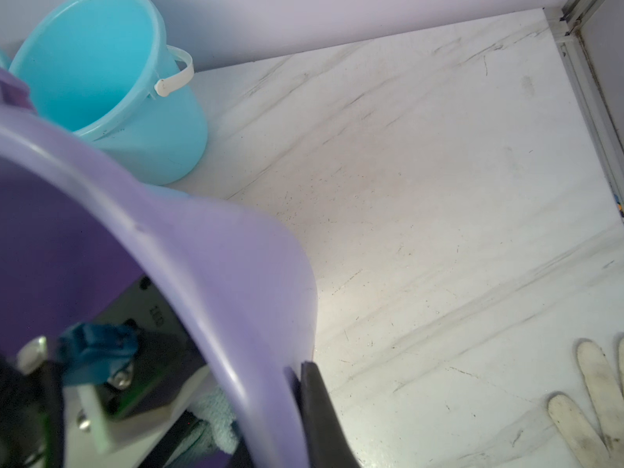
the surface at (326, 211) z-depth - 40.9 cm
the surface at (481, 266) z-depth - 37.3 cm
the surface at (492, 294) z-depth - 36.4 cm
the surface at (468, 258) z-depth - 37.7 cm
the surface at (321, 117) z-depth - 44.9 cm
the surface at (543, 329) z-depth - 35.0 cm
